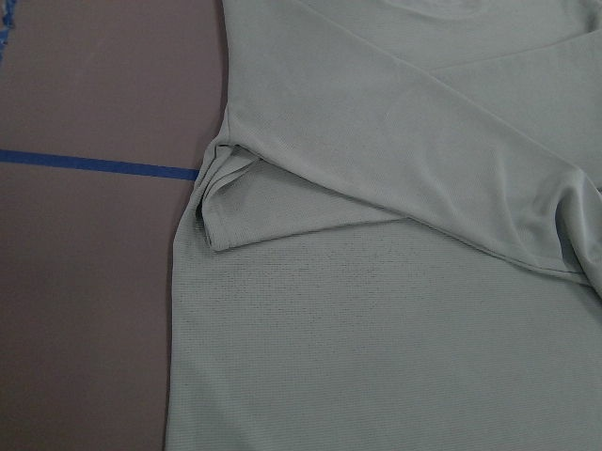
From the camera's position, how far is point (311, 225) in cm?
37.7

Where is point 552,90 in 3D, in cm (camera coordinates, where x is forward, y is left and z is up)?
(49.0, -28.2, 15.5)

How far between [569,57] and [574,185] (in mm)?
173

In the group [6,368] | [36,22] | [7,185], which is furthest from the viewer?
[36,22]

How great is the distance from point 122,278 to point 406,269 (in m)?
0.236

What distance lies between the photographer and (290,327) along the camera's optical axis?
1.149ft

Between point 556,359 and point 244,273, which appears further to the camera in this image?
point 556,359

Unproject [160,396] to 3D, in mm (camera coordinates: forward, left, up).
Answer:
(316, 102, -122)

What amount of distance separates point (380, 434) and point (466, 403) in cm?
8.1

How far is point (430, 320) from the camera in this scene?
0.379 metres

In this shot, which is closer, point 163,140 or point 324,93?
point 163,140

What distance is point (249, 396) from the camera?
1.080ft

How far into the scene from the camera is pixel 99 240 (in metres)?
0.336

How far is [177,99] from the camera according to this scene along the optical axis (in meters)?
0.384

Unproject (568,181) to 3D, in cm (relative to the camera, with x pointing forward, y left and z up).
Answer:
(45.1, -27.6, 4.8)

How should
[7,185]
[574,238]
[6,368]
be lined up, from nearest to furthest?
[6,368] → [7,185] → [574,238]

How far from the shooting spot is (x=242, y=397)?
32.8 centimetres

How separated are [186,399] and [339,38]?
362 millimetres

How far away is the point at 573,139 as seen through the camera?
47.6 centimetres

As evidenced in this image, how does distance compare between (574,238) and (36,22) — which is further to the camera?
(574,238)

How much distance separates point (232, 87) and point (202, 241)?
5.81 inches

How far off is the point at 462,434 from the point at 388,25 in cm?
39.9

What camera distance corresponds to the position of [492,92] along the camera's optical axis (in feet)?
1.536
